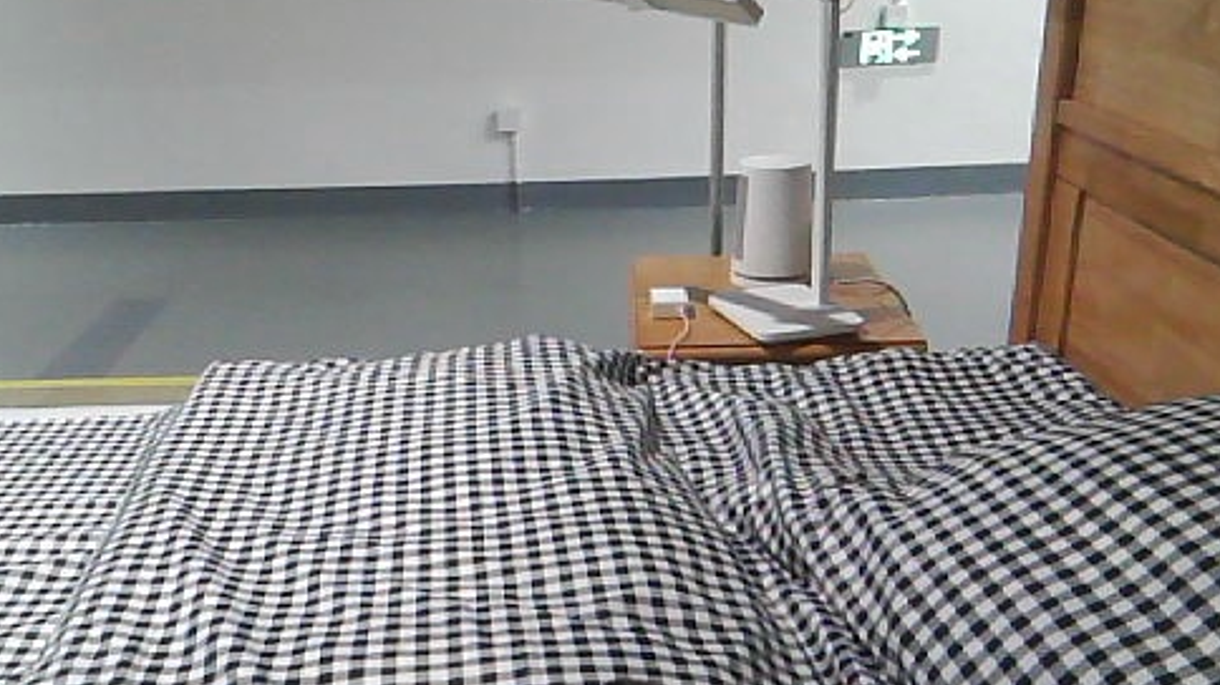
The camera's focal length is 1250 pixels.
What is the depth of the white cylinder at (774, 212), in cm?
190.0
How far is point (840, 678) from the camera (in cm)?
88.2
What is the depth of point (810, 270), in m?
1.960
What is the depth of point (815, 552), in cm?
99.8
